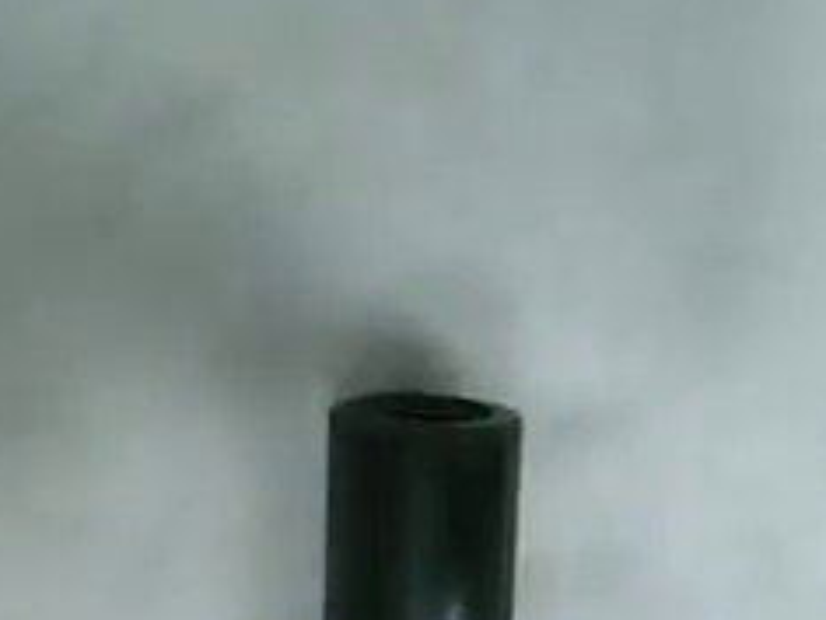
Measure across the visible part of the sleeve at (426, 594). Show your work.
Real span ~ 1.8 cm
Edge pixels: (323, 590), (512, 599)
Span in the image = sqrt((512 - 323)**2 + (599 - 590)**2) = 189 px
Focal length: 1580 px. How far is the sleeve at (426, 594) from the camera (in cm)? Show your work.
Distance from the camera = focal length * real span / span in the image = 1580 * 1.8 / 189 = 15.0 cm
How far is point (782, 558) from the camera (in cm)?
17.2
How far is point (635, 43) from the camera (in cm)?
15.9
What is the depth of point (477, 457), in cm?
14.4
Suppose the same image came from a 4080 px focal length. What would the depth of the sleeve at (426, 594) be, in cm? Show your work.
Distance from the camera = focal length * real span / span in the image = 4080 * 1.8 / 189 = 38.9 cm
